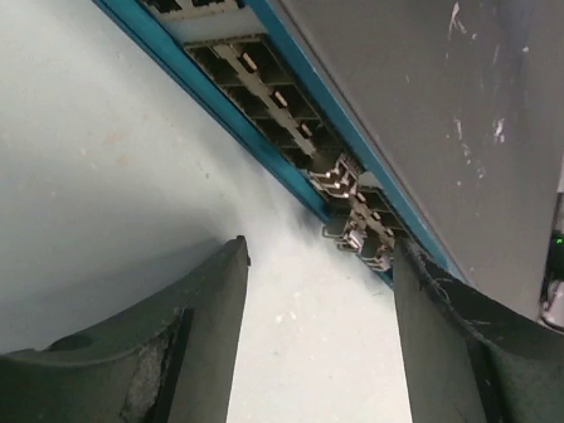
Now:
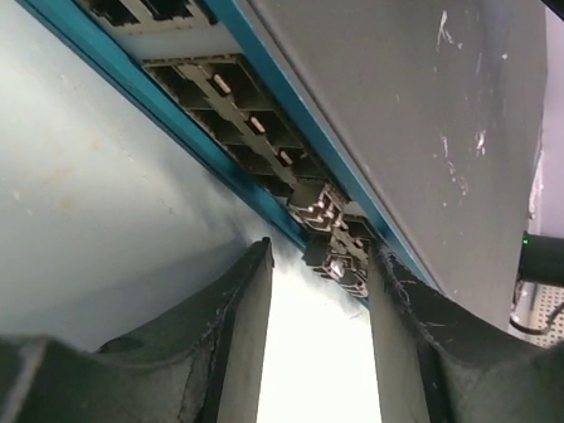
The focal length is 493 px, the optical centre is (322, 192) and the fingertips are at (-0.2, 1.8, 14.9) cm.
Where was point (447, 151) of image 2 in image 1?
[461, 133]
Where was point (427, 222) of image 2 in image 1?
[440, 197]
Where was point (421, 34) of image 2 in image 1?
[433, 23]
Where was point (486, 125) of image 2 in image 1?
[505, 114]
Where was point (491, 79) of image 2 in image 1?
[511, 71]
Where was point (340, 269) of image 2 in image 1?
[359, 240]
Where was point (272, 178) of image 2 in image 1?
[295, 150]
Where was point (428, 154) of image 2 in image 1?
[441, 133]
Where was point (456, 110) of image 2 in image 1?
[471, 95]
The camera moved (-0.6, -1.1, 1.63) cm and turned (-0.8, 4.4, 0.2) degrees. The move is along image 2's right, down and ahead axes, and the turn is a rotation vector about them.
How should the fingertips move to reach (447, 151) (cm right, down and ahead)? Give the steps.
In image 1: (461, 133)
Lens distortion: small
Corrected for the turn = (461, 133) rotated by (0.8, -4.4, -0.2) degrees = (421, 127)
Parallax in x = 421 - 447 = -26 px
Pixels from centre = 421 - 322 = 99 px
Depth = (focal length · move right - pixels from centre · move ahead) / parallax = (493 · (-0.6) - 99 · 1.63) / (-26) = (-295.8 - 161.37) / (-26) = -457.17 / (-26) = 17.6 cm
Right of the camera = (x - centre x) · depth / focal length = (447 - 322) · 17.6 / 493 = 4.5 cm
Down from the camera = (y - centre y) · depth / focal length = (151 - 192) · 17.6 / 493 = -1.5 cm
From the fingertips = (right, down, depth) - fingertips = (4.5, -1.5, 17.6) - (-0.2, 1.8, 14.9) = (4.7, -3.3, 2.7) cm
Between the fingers? no
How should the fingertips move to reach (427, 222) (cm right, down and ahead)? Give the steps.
In image 1: (440, 197)
Lens distortion: small
Corrected for the turn = (440, 197) rotated by (0.8, -4.4, -0.2) degrees = (401, 190)
Parallax in y = 190 - 222 = -32 px
Pixels from centre = 190 - 192 = -2 px
Depth = (focal length · move down - pixels from centre · move ahead) / parallax = (493 · (-1.1) - (-2) · 1.63) / (-32) = (-542.3 - (-3.26)) / (-32) = -539.04 / (-32) = 16.8 cm
Right of the camera = (x - centre x) · depth / focal length = (427 - 322) · 16.8 / 493 = 3.6 cm
Down from the camera = (y - centre y) · depth / focal length = (222 - 192) · 16.8 / 493 = 1.0 cm
From the fingertips = (right, down, depth) - fingertips = (3.6, 1.0, 16.8) - (-0.2, 1.8, 14.9) = (3.8, -0.8, 1.9) cm
Between the fingers? no
